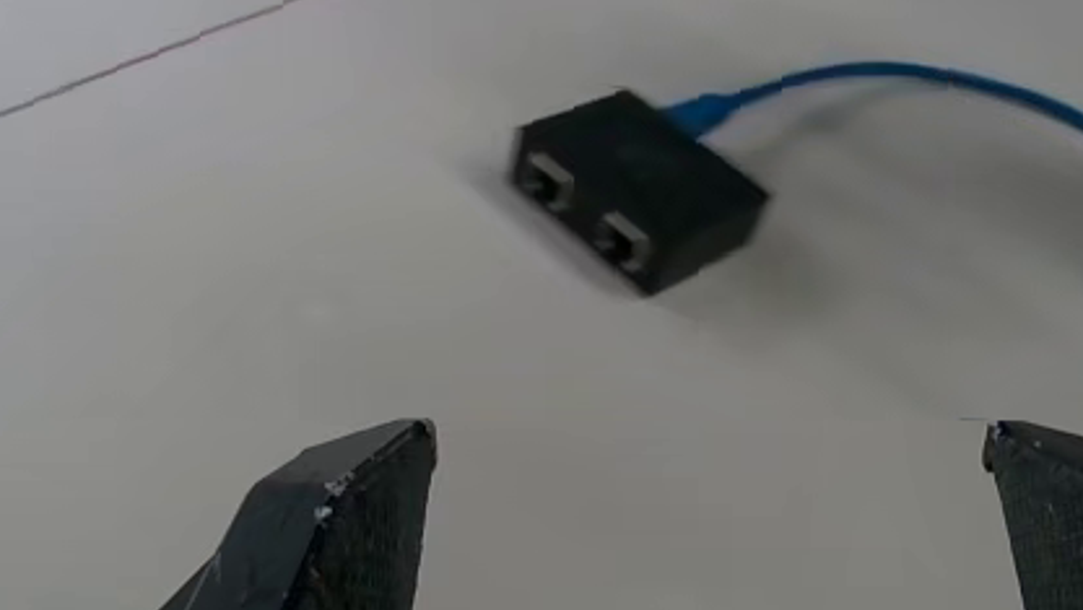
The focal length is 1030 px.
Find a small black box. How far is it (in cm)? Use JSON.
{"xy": [611, 170], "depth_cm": 25.7}
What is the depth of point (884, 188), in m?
0.31
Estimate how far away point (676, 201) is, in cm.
25.5
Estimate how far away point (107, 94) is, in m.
0.26
